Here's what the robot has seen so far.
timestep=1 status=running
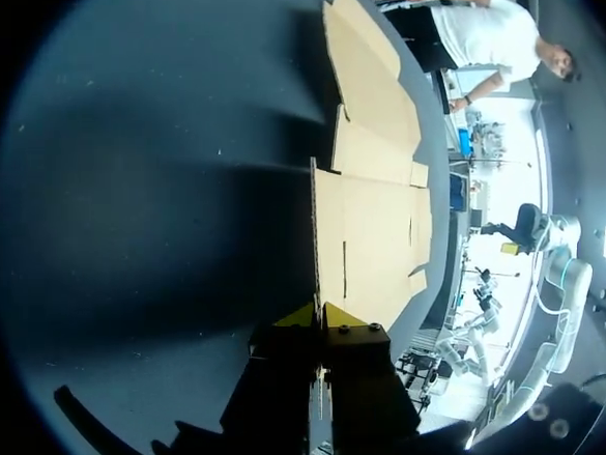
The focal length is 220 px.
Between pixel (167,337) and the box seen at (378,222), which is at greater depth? the box seen at (378,222)
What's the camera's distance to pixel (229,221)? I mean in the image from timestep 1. 104 millimetres
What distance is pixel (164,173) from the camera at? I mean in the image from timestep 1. 79 millimetres
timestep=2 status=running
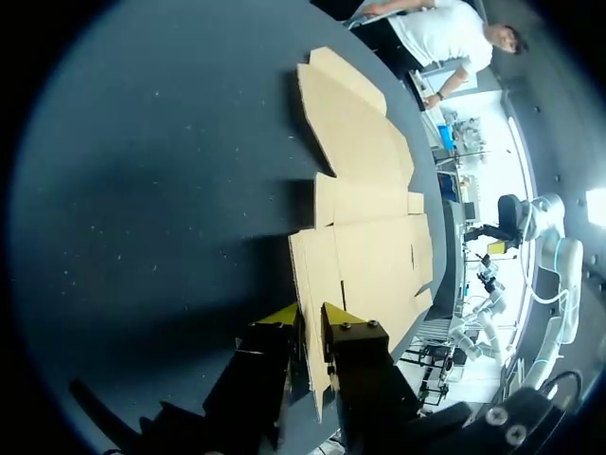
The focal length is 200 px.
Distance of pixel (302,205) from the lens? 140 millimetres
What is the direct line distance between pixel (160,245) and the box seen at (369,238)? 178 millimetres
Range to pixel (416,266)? 306 millimetres
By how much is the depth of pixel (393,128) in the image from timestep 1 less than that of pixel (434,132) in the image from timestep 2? 1067 millimetres
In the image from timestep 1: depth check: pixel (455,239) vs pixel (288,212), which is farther pixel (455,239)
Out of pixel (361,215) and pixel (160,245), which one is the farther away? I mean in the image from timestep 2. pixel (361,215)
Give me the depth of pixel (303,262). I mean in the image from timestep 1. 141 millimetres
